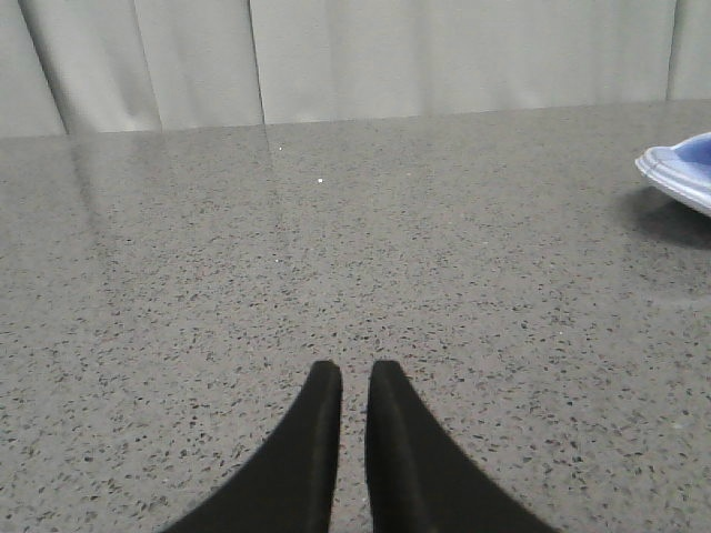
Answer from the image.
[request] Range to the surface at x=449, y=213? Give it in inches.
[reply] Around 14.6 in
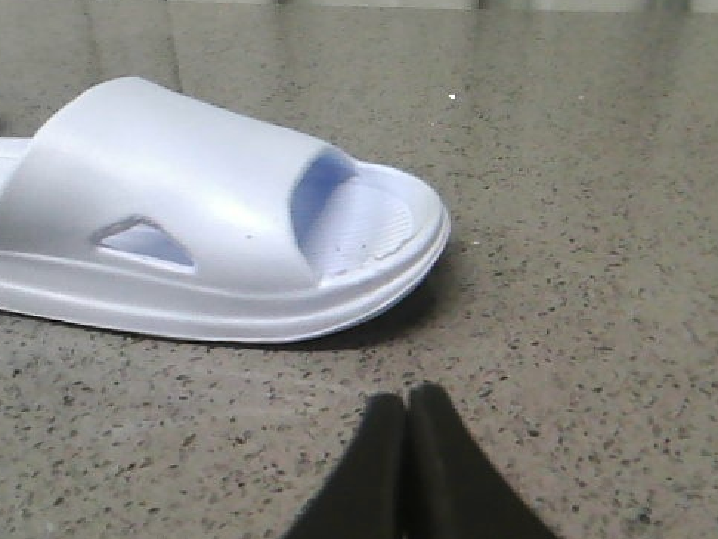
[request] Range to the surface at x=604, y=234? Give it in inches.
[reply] Around 10.8 in
